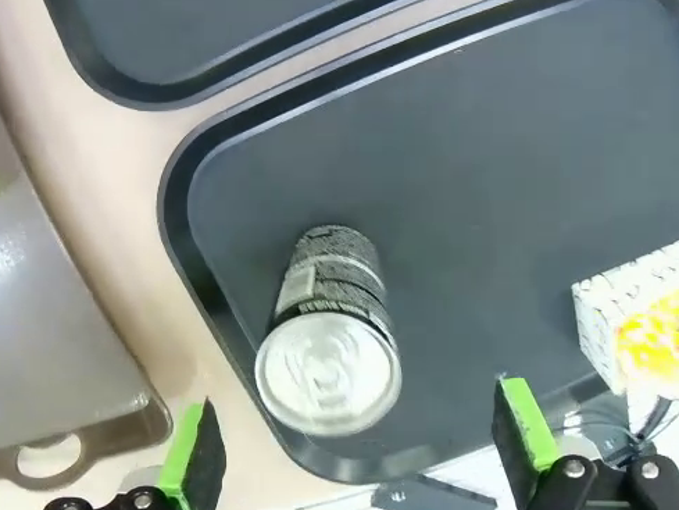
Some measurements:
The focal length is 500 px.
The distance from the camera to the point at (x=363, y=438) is 0.334 metres.
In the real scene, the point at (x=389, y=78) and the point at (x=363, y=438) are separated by 0.234 metres, point to point.
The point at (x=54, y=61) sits 0.241 metres from the camera.
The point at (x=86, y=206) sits 0.273 metres from the camera.
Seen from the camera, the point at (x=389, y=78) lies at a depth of 0.250 metres.
